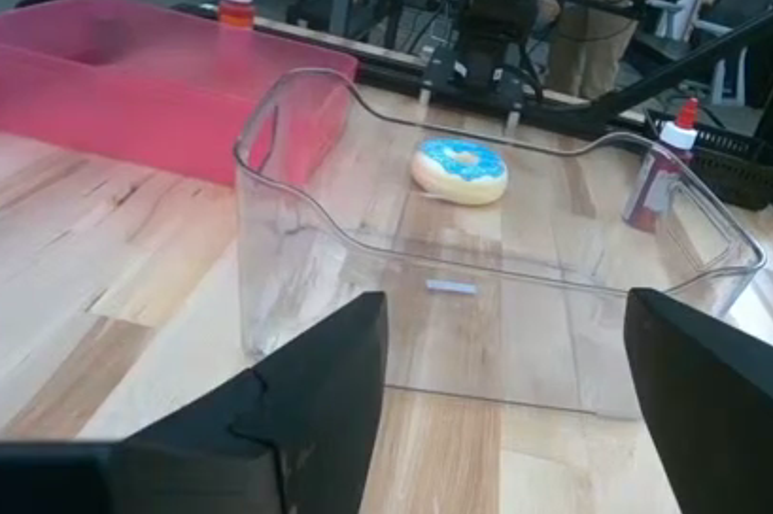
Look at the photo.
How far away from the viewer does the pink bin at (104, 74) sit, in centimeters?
40.9 cm.
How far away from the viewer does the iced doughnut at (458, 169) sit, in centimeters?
50.6 cm.
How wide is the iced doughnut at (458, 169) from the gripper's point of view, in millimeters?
79 mm.
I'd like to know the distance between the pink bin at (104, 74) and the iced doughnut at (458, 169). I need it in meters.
0.263 m.
